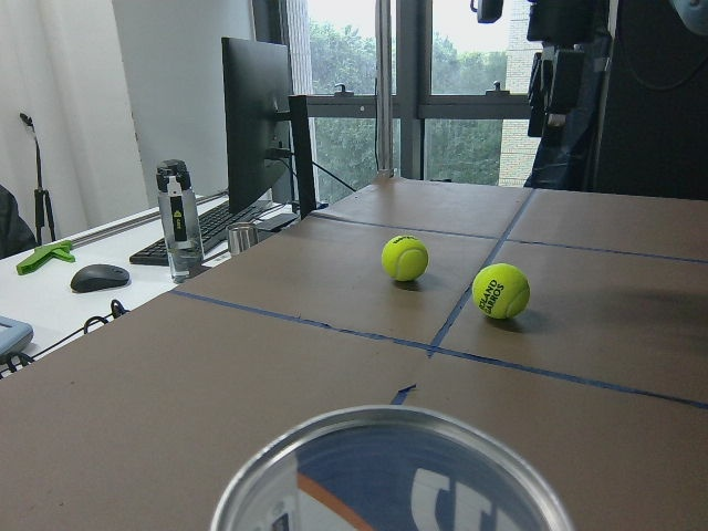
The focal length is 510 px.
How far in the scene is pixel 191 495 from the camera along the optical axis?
393 mm

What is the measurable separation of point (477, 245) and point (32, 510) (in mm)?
718

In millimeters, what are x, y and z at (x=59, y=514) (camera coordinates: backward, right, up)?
(-378, -218, -182)

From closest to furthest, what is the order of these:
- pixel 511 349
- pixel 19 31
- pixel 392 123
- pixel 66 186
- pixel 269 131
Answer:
pixel 511 349
pixel 269 131
pixel 392 123
pixel 19 31
pixel 66 186

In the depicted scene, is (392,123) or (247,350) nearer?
(247,350)

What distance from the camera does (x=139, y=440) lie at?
45.3cm

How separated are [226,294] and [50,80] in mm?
2079

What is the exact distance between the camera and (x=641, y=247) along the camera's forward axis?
85.1 cm

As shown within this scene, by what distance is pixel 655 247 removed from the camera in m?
0.85

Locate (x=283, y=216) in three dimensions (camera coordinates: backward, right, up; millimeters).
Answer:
(-1374, -189, 139)

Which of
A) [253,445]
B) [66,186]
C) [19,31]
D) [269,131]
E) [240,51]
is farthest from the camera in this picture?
[66,186]

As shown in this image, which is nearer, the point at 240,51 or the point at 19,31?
the point at 240,51

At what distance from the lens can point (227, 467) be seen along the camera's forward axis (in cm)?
41.9

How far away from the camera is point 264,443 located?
44.4 centimetres

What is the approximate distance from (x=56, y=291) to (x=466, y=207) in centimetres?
84.9

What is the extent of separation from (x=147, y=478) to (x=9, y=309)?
0.70 metres

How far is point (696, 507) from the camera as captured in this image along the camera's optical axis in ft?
1.19

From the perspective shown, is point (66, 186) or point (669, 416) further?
point (66, 186)

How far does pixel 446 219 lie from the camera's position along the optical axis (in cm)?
103.8

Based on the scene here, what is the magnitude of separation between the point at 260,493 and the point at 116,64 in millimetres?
2194

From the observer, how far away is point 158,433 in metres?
0.46

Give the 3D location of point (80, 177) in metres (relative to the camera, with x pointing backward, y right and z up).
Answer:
(-2.401, -1.281, 0.425)

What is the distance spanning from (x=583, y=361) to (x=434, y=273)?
28.1 cm
